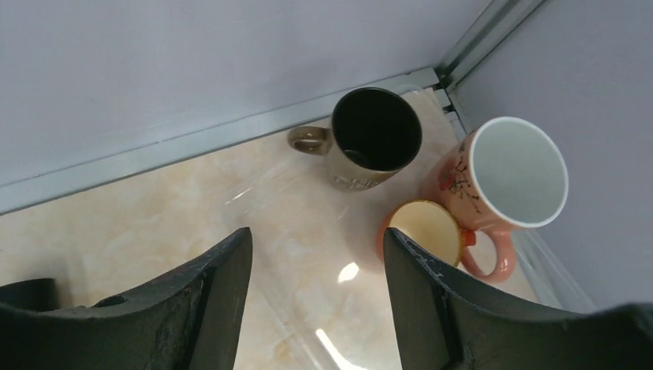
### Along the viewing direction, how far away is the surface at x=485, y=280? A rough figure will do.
Around 0.25 metres.

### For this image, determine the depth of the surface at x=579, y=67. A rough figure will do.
I'd say 0.28 metres.

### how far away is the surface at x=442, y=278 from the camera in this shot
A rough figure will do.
The camera is 0.09 metres from the surface at x=442, y=278.

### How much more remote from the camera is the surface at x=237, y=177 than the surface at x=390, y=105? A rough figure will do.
Estimated 0.04 metres.

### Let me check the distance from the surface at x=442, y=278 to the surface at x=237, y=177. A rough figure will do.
Estimated: 0.24 metres.

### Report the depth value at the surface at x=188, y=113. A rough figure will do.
0.29 metres, roughly.

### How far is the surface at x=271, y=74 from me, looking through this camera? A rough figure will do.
It's 0.29 metres away.

